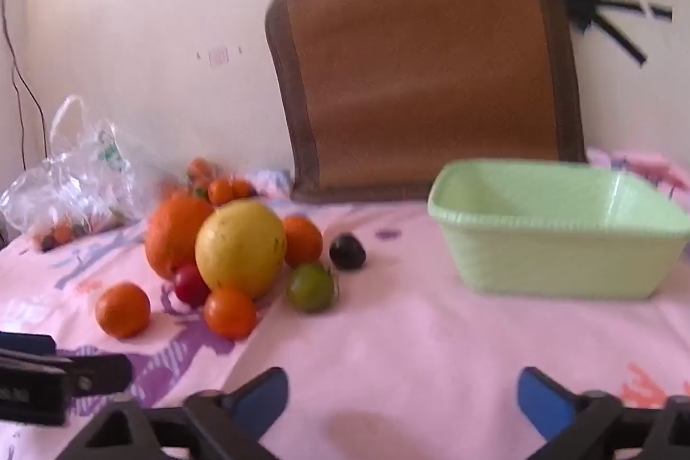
* **the green fruit located at (x=311, y=289) aperture needed:** 2.8cm.
* **farther item, the plastic bag located at (x=86, y=189) vs the lemon located at (x=241, y=243):** The plastic bag.
* **more remote of the green fruit located at (x=311, y=289) and the light green basket located at (x=525, y=227):** The green fruit.
